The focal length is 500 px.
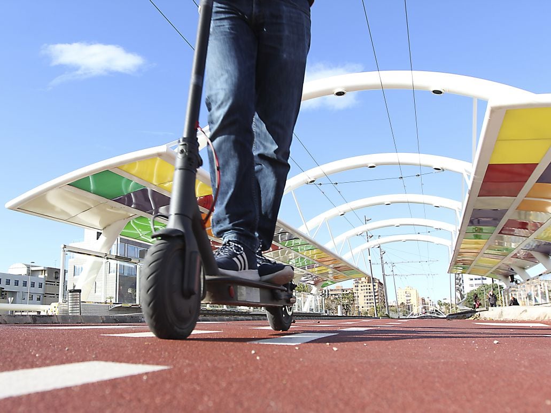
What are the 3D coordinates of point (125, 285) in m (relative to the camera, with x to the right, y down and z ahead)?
(-3.18, 1.66, 10.52)

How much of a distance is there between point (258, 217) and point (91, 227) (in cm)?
1299

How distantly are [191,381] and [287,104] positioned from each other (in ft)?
6.61

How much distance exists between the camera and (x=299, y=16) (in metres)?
2.68

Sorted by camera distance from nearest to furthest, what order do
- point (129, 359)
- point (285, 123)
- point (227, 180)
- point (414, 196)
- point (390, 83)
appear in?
point (129, 359) < point (227, 180) < point (285, 123) < point (390, 83) < point (414, 196)

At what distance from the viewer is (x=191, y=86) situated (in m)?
1.90

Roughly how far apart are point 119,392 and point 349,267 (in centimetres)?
3435

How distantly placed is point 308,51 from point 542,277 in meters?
14.7

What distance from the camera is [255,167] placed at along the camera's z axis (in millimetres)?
2637

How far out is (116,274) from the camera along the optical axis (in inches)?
481

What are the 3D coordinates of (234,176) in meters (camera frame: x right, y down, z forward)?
(-0.19, -0.14, 2.26)

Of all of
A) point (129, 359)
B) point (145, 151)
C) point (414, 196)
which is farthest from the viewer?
point (414, 196)

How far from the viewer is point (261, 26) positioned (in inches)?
101

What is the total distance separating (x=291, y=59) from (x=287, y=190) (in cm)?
1975

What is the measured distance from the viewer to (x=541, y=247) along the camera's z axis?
74.9ft

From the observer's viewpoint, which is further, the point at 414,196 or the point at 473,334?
the point at 414,196

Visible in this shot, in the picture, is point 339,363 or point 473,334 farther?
point 473,334

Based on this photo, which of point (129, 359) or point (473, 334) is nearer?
point (129, 359)

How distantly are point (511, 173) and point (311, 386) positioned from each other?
12709 millimetres

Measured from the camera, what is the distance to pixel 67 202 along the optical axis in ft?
39.7

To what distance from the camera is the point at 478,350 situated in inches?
67.2

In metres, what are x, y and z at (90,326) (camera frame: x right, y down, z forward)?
(-1.56, 1.01, 4.19)

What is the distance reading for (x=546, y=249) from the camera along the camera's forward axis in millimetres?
23229
